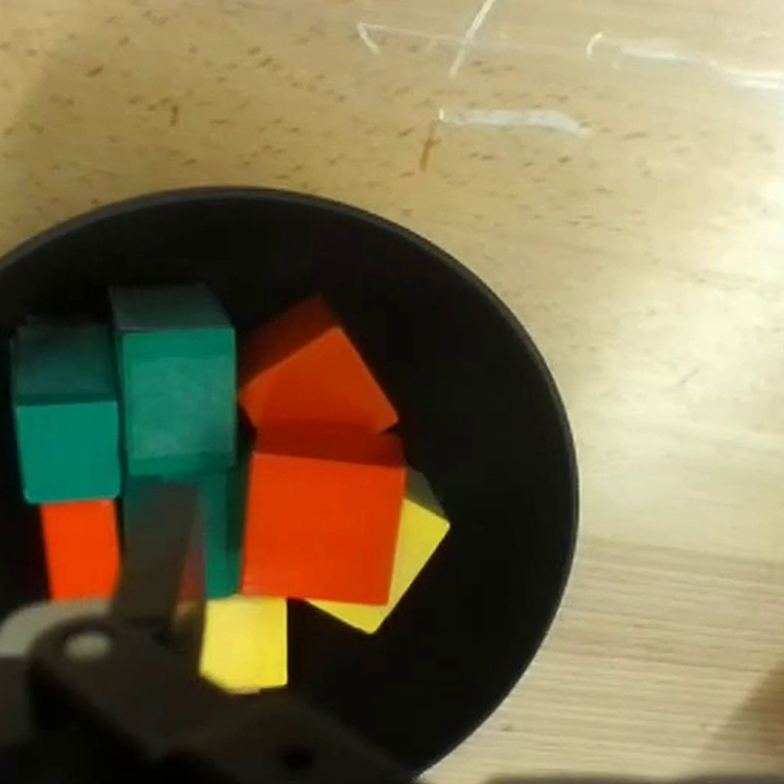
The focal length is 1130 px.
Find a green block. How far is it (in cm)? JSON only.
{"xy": [176, 331], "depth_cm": 26.3}
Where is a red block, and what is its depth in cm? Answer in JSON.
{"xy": [327, 470], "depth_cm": 27.2}
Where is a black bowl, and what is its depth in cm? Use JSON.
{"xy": [408, 683], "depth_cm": 30.9}
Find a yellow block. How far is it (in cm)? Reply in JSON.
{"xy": [245, 644], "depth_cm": 29.9}
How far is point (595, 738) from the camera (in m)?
0.384
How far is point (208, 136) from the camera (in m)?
0.295
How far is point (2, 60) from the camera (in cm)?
28.2
